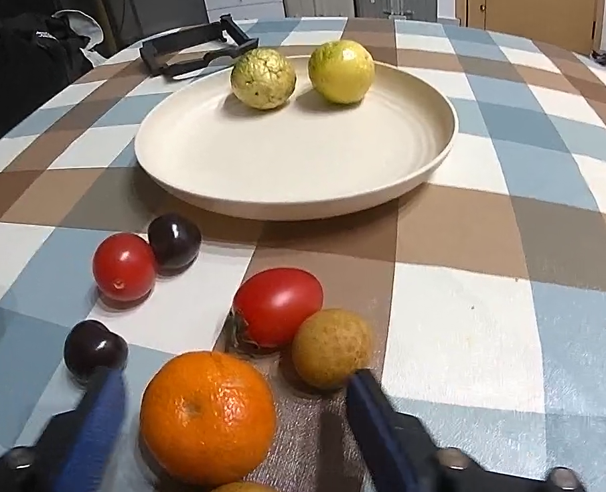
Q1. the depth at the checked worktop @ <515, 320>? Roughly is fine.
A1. 0.16 m

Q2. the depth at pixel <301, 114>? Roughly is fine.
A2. 0.28 m

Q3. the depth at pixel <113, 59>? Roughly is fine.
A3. 0.49 m

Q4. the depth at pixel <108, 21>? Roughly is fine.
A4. 1.82 m

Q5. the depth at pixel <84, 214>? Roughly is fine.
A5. 0.23 m

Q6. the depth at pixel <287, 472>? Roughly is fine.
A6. 0.12 m

